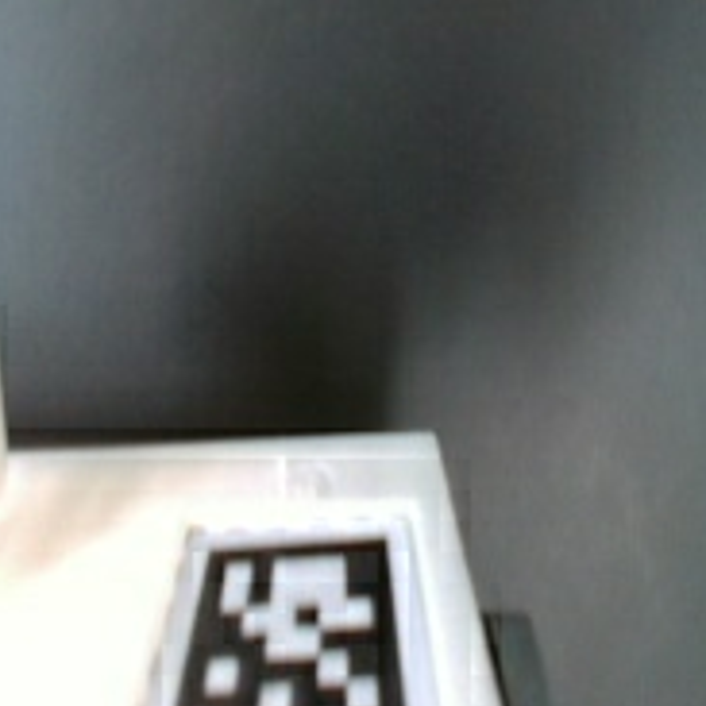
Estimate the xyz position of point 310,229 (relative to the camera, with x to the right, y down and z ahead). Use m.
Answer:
(-0.007, -0.011, 0.096)

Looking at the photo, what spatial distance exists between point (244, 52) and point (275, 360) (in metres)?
0.027

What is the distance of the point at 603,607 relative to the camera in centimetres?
11.3

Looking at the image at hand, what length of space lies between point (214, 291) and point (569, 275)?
58 mm

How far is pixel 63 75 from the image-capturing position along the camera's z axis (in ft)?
0.288

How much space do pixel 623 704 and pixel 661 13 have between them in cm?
7.1

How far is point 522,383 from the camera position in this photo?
104 mm

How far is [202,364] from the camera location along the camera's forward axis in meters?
0.097

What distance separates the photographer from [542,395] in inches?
4.13

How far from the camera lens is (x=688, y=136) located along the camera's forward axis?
10.0 centimetres

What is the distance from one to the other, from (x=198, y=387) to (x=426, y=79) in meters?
0.045

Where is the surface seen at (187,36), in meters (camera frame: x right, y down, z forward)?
(-0.024, -0.026, 0.089)

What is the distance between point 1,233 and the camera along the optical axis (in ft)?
0.297

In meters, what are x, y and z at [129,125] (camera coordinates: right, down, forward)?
(-0.033, -0.019, 0.090)

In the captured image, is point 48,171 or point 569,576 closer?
point 48,171

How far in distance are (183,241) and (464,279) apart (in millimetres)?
45

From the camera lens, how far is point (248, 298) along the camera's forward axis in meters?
0.096

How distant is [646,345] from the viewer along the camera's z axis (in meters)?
0.105

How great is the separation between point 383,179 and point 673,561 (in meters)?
0.068

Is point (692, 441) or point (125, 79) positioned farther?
point (692, 441)

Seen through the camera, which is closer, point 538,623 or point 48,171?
point 48,171
